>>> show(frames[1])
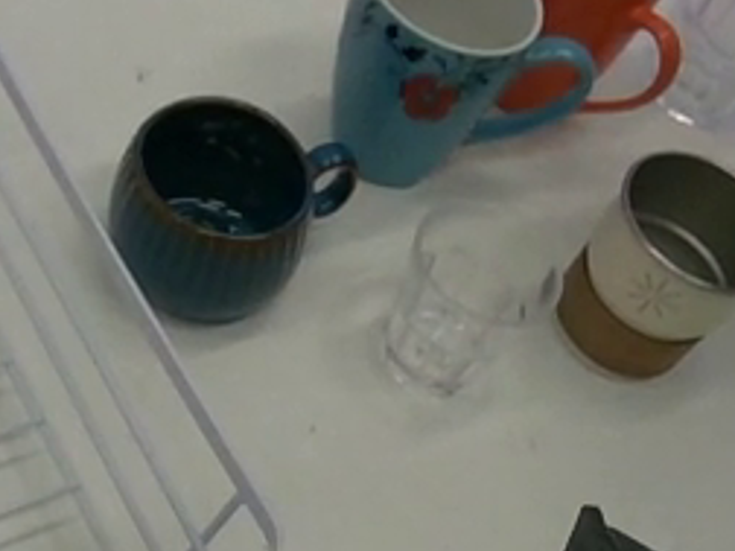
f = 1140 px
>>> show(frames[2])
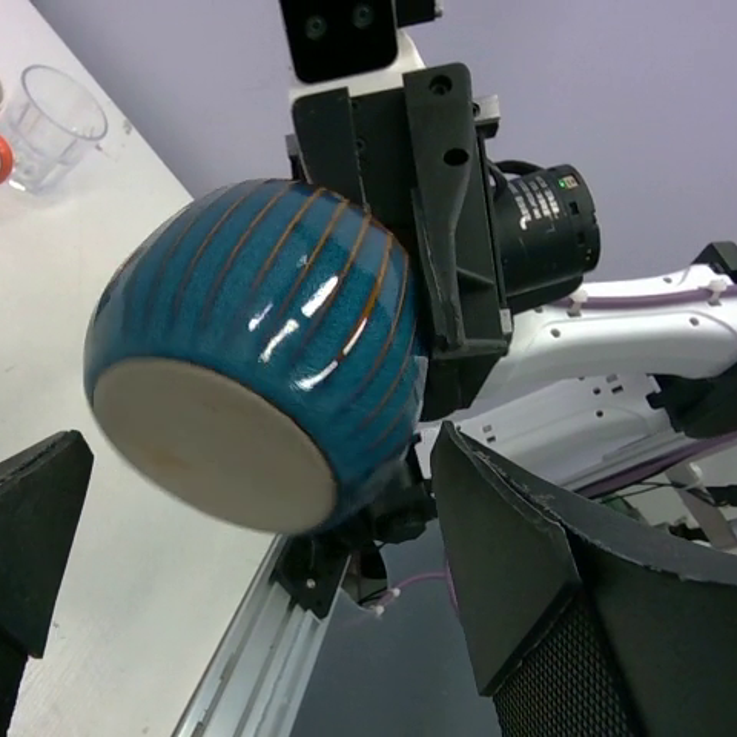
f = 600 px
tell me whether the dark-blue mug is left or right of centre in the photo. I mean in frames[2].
Left

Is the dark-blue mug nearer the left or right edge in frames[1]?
Left

